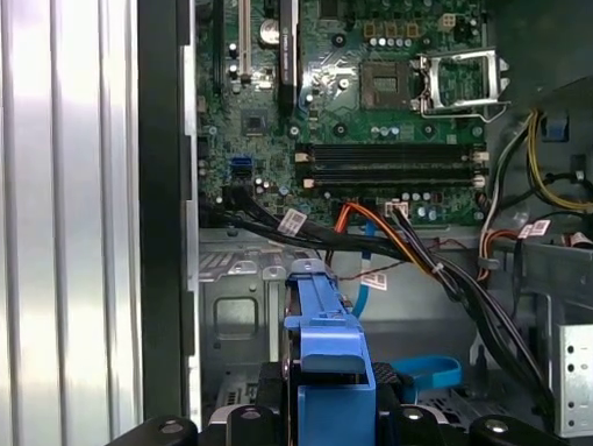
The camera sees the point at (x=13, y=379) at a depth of 388mm.
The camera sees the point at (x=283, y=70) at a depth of 310mm.
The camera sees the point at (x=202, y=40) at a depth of 373mm.
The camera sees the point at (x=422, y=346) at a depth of 415mm.
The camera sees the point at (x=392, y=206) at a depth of 367mm.
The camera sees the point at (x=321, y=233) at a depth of 316mm.
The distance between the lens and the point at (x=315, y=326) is 139mm.
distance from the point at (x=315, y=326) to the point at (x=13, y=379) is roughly 364mm
